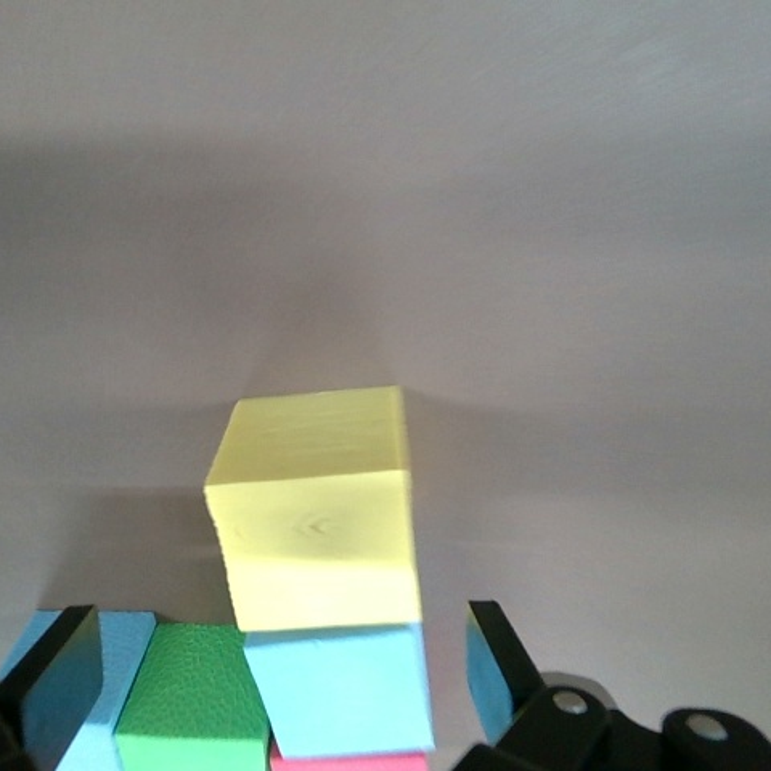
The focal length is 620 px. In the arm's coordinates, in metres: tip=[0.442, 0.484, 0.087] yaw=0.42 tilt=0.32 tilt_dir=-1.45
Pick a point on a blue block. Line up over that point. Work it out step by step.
Blue block: at (344, 691)
Going straight down, the gripper lands at: (298, 539)
Offset right in the image ≈ 0.014 m
Offset up in the image ≈ -0.067 m
Image right, in the arm's axes = (cos(yaw), sin(yaw)) = (cos(0.42), sin(0.42)) = (0.913, 0.408)
Image up, in the arm's axes = (-sin(yaw), cos(yaw)) = (-0.408, 0.913)
Move = offset right * image right + offset up * image up = 0.014 * (0.913, 0.408) + (-0.067) * (-0.408, 0.913) = (0.040, -0.055) m
New position = tip + move = (0.442, 0.484) + (0.040, -0.055) = (0.482, 0.429) m
Distance to move = sqrt(0.040^2 + (-0.055)^2) = 0.068 m
Lined up before moving (within 0.02 m)? 0.068 >= 0.02, so no
